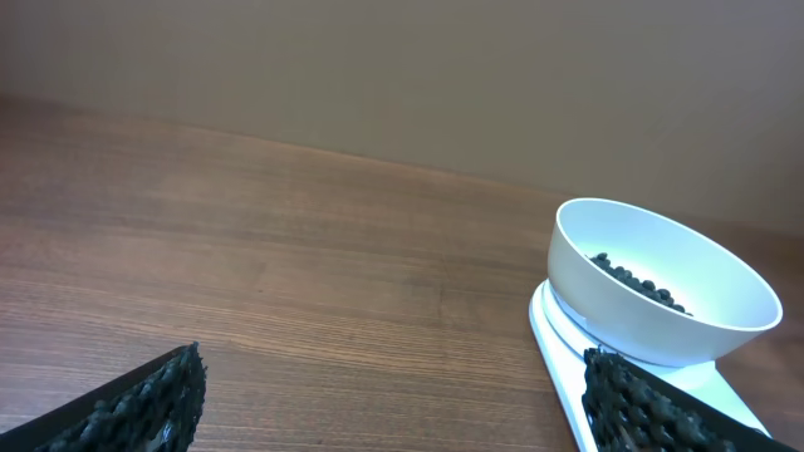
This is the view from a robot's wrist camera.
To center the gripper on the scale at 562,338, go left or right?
right
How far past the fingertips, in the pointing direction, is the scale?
approx. 0.183 metres
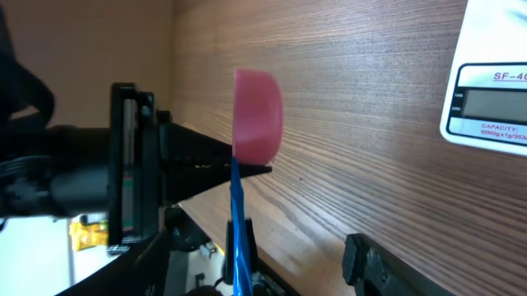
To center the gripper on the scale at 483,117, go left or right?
right
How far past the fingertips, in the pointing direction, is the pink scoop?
approx. 0.092 metres
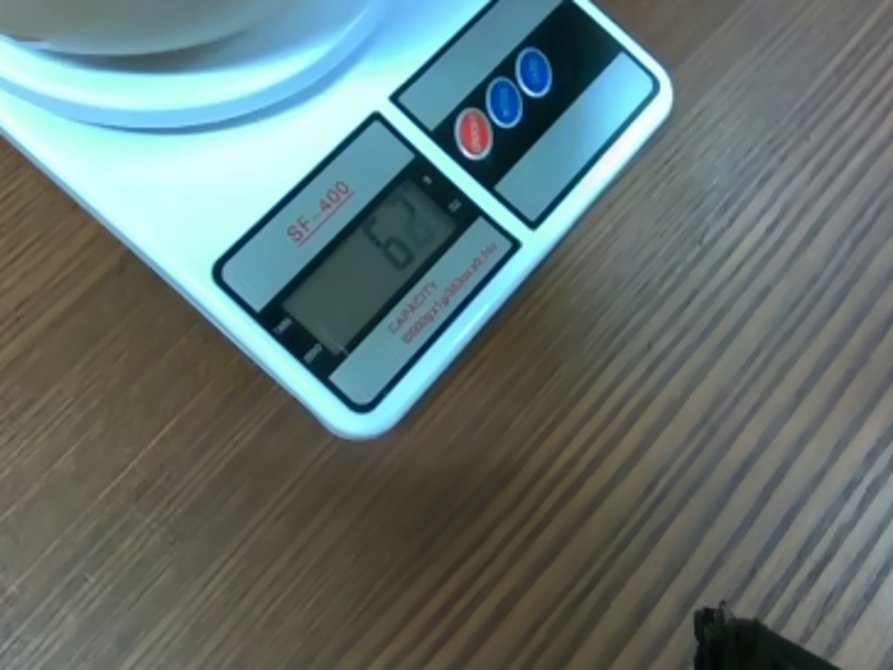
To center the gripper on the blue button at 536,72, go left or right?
right
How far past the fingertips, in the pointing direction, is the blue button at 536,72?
approx. 0.178 metres
